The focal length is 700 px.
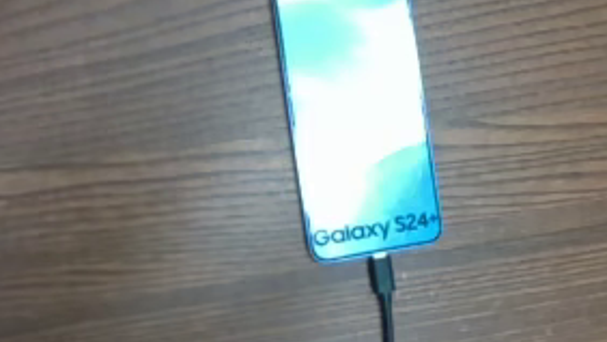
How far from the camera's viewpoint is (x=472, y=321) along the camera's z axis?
0.40 metres

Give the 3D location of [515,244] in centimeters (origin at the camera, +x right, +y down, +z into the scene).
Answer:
(12.6, 4.4, 40.3)

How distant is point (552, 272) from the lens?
40.6 centimetres

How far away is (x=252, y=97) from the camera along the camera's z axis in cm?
39.0

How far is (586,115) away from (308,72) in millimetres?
174

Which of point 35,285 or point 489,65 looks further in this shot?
point 489,65

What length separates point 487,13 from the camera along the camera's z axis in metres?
0.41

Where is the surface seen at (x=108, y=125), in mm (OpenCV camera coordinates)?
(-95, -23, 381)

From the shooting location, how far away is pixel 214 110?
0.39 meters

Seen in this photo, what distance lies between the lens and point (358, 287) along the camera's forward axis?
0.39 metres

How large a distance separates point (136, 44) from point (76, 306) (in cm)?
13.5

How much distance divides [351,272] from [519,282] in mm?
102

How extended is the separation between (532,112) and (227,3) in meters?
0.19

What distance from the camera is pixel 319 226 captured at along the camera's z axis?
38.3cm

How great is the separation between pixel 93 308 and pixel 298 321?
0.332 feet

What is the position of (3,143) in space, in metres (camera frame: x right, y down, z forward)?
(-0.141, -0.014, 0.376)

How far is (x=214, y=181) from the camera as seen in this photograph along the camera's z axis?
1.266 feet

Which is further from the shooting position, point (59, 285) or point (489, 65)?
point (489, 65)

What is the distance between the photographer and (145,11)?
0.39 m

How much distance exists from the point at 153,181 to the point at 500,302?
20.4cm
